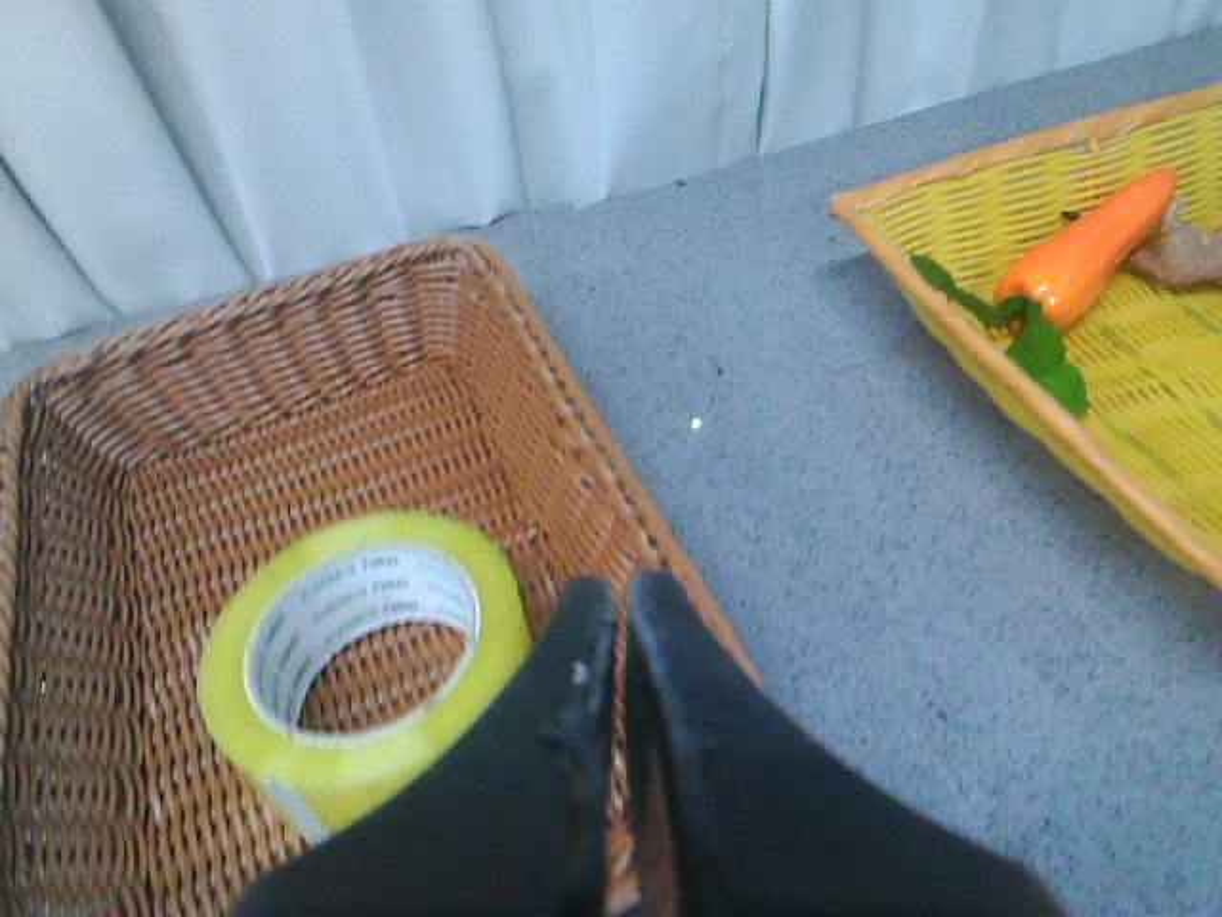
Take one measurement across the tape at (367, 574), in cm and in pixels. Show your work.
True size ≈ 10.8 cm
Edge pixels: (241, 766), (482, 535)
Size in pixels = √((482 − 241)² + (766 − 535)²) = 334 px
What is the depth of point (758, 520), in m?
0.427
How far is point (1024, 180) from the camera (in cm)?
50.3
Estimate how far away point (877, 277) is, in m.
0.541
